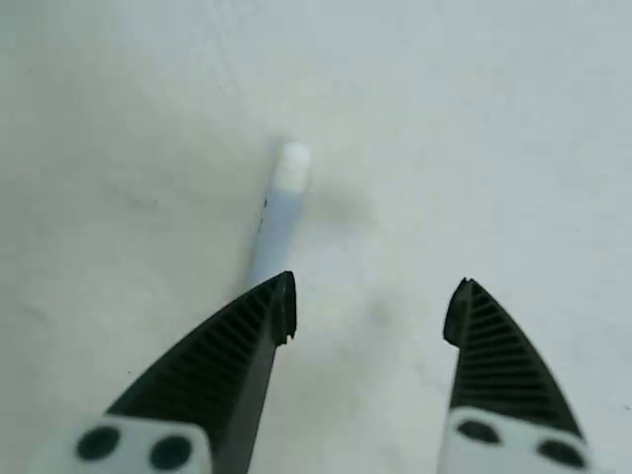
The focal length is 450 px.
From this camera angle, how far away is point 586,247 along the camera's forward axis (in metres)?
0.163

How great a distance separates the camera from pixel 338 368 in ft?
0.616

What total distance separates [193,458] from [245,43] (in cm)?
11.9

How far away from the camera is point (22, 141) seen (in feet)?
0.519

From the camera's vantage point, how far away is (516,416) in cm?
8.1

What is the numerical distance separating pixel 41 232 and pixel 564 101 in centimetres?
19.0

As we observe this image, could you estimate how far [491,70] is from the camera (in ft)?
0.469

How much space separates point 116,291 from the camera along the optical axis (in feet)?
0.584

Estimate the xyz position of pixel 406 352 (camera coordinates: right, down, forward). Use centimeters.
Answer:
(3.9, 5.0, 18.4)

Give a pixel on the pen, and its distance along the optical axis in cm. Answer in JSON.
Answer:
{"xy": [278, 202], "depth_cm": 16.1}

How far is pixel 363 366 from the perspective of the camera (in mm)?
187

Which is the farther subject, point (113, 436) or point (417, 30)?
point (417, 30)

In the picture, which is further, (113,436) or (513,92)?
(513,92)

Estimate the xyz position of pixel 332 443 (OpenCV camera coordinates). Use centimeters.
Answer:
(1.0, 9.6, 20.3)

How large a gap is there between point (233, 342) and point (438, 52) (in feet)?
0.353

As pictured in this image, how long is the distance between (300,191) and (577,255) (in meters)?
0.104

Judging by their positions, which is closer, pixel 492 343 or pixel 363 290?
pixel 492 343

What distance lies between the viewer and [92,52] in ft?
0.479
